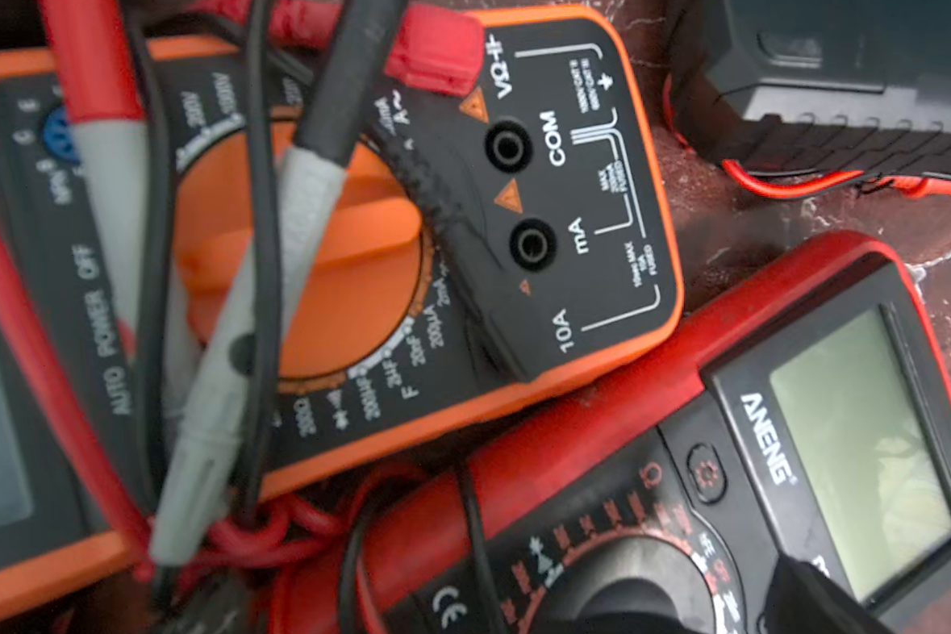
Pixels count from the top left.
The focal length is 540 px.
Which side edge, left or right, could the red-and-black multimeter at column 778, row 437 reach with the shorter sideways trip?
right
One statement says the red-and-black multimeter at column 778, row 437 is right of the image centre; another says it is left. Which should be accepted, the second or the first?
the first
